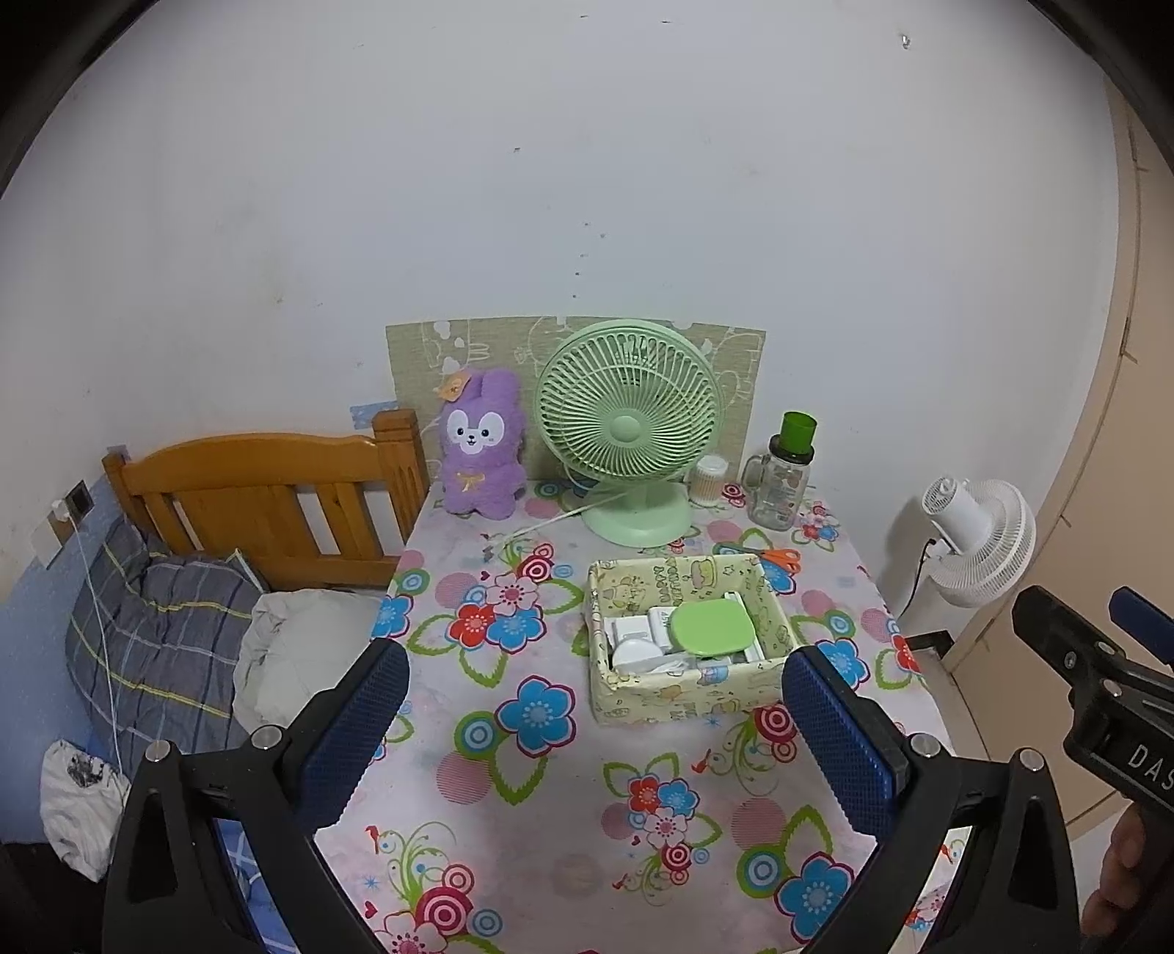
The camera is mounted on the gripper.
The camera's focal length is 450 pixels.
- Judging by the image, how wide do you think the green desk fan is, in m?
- About 0.210 m.
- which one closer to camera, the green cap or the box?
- The box.
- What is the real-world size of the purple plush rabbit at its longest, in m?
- About 0.219 m.
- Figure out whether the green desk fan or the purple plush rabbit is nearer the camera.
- The green desk fan.
